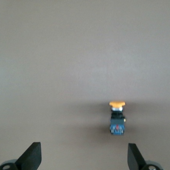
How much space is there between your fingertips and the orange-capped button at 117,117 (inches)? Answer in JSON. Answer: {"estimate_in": 8.1}
